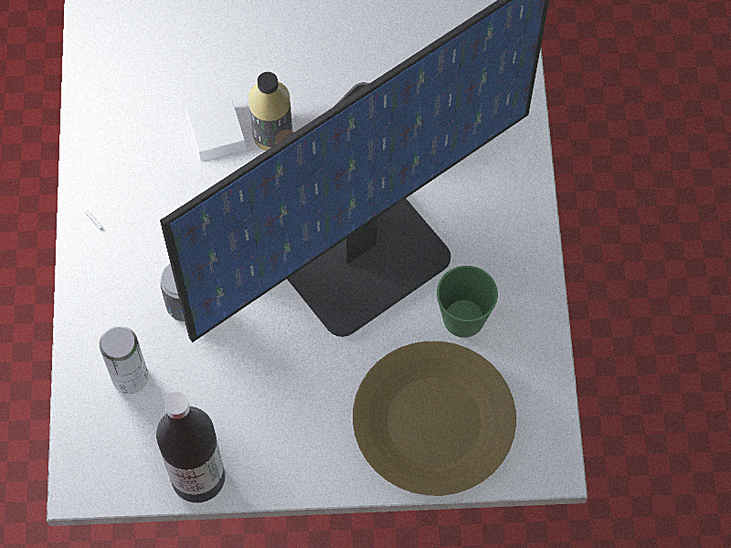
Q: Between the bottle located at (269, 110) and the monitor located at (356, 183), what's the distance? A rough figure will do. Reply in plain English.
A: I'd say 1 foot.
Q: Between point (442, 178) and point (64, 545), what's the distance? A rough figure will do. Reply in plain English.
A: I'd say 4 feet.
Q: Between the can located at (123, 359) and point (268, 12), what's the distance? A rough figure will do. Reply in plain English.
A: I'd say 2 feet.
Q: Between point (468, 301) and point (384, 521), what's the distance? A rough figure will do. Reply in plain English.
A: I'd say 3 feet.
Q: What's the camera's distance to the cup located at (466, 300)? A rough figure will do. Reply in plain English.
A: Around 8 feet.
